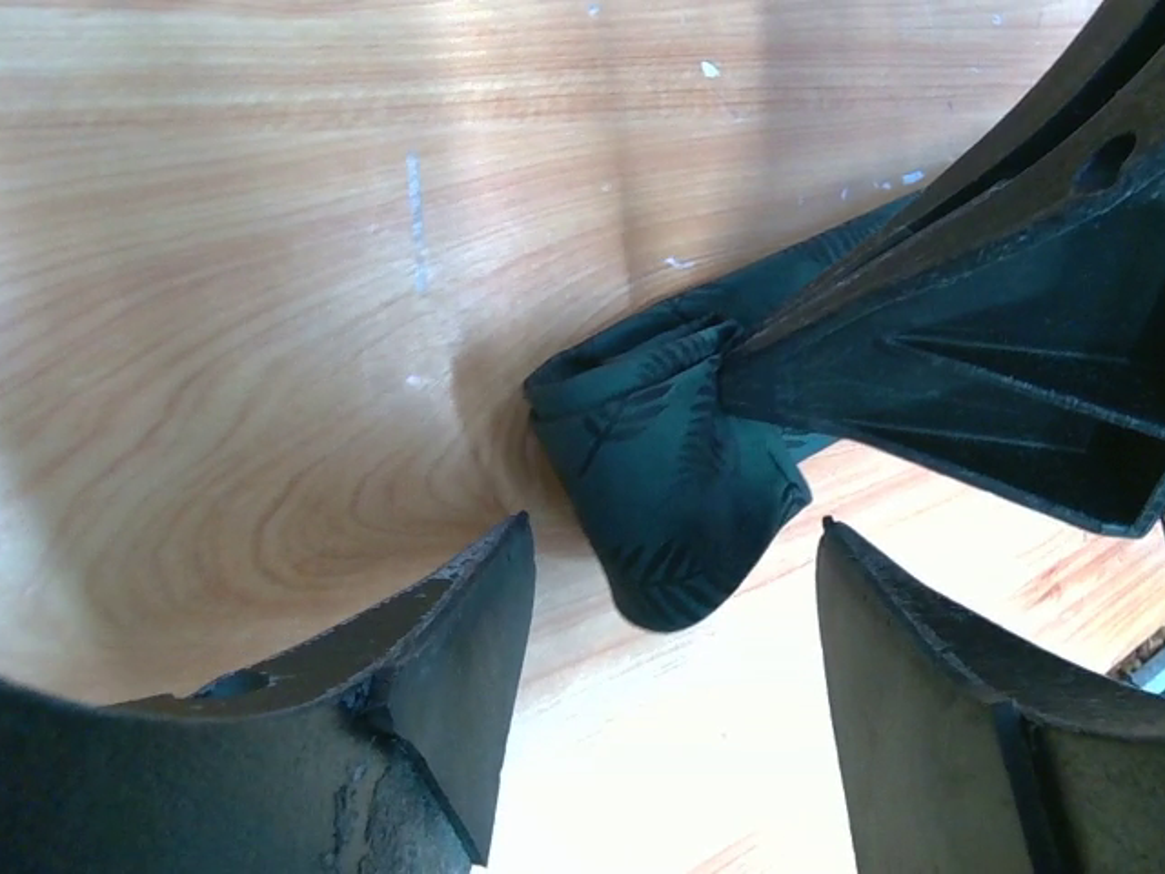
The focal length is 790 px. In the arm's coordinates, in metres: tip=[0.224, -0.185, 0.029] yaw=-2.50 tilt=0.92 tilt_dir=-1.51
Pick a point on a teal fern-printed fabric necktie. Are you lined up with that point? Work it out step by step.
Teal fern-printed fabric necktie: pixel (681, 477)
Going straight down, the gripper lands at: (674, 536)
Error right in the image ≈ 0.000 m
Error up in the image ≈ 0.011 m
Image right, in the arm's axes = (cos(yaw), sin(yaw)) = (cos(-2.50), sin(-2.50)) = (-0.801, -0.598)
Image up, in the arm's axes = (-sin(yaw), cos(yaw)) = (0.598, -0.801)
Move = error right × image right + error up × image up = 0.000 × (-0.801, -0.598) + 0.011 × (0.598, -0.801) = (0.007, -0.009) m
Goal = tip + move = (0.224, -0.185) + (0.007, -0.009) = (0.231, -0.194) m
Distance to move = √(0.007² + (-0.009)²) = 0.011 m
Lined up (within 0.02 m)? 0.011 < 0.02, so yes
